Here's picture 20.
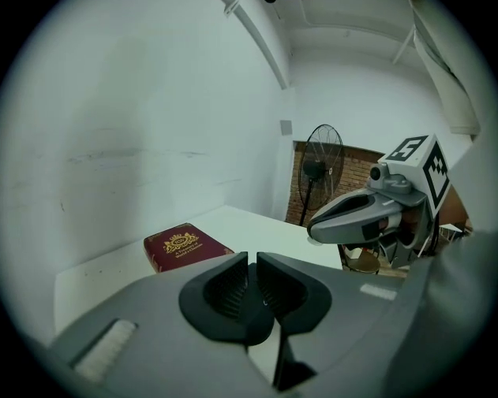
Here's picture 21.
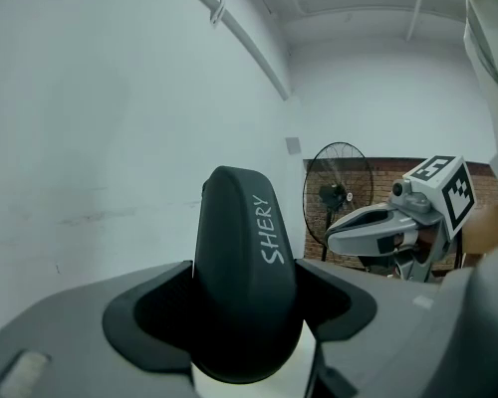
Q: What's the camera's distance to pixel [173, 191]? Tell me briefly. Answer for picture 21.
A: 0.457 m or so.
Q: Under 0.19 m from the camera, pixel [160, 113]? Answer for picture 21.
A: No
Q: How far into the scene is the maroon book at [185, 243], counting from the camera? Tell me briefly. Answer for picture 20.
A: Around 0.278 m.
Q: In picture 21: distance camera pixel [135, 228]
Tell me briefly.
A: It's 0.351 m away.
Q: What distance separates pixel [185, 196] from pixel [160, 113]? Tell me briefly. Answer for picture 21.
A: Approximately 0.286 m.
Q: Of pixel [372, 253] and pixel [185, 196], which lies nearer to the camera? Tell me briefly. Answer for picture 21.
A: Pixel [372, 253] is nearer.
